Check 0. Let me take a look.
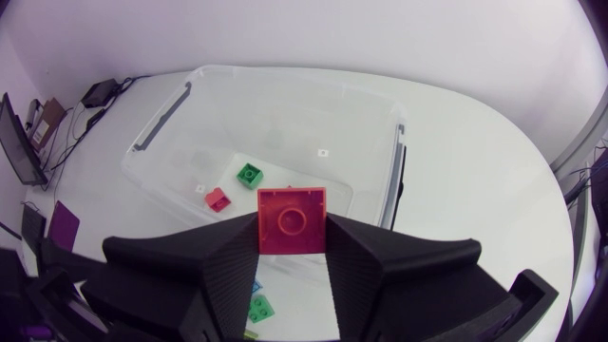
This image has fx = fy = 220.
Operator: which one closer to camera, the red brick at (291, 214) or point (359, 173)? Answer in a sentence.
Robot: In the depth comparison of the red brick at (291, 214) and point (359, 173), the closer one is the red brick at (291, 214).
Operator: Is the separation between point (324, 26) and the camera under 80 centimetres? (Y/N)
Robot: Y
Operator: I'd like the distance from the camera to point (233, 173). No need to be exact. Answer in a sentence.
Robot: The estimated depth of point (233, 173) from the camera is 38 centimetres.
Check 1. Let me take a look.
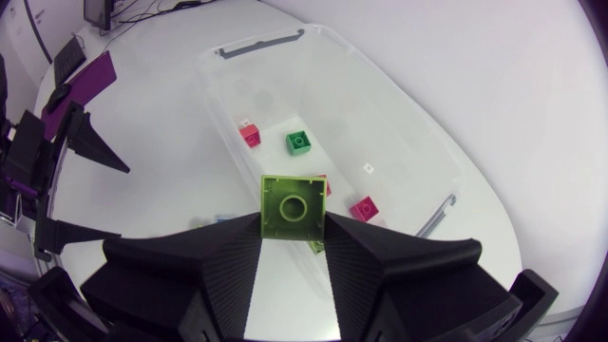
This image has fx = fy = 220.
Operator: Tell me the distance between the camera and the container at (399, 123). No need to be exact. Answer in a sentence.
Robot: The distance between the lens and the container at (399, 123) is 23 centimetres.
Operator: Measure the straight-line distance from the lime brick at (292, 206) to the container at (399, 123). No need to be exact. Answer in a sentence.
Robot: The straight-line distance between the lime brick at (292, 206) and the container at (399, 123) is 18 centimetres.
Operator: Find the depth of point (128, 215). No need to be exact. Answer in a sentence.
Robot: The range from the camera to point (128, 215) is 27 centimetres.
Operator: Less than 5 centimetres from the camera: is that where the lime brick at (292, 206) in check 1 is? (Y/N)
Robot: N
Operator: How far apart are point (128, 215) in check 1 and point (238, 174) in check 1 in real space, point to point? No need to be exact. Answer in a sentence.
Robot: Going straight from point (128, 215) in check 1 to point (238, 174) in check 1 covers 21 centimetres.
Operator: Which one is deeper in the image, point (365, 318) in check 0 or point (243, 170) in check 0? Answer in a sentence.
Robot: Of point (243, 170) in check 0 and point (365, 318) in check 0, the one sitting further away is point (243, 170) in check 0.
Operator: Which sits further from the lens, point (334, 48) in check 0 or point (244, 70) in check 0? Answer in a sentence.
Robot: As for point (244, 70) in check 0 and point (334, 48) in check 0, the farther away is point (334, 48) in check 0.
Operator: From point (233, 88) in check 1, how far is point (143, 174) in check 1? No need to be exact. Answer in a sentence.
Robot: Between point (233, 88) in check 1 and point (143, 174) in check 1, the distance is 22 centimetres.
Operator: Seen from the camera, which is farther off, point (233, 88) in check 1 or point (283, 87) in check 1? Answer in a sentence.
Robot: When point (233, 88) in check 1 and point (283, 87) in check 1 are compared by camera distance, the farther is point (283, 87) in check 1.
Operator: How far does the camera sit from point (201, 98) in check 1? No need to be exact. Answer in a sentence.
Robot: Point (201, 98) in check 1 has a depth from the camera of 40 centimetres.
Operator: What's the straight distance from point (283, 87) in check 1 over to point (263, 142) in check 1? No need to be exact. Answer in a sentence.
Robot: The actual distance between point (283, 87) in check 1 and point (263, 142) in check 1 is close to 10 centimetres.
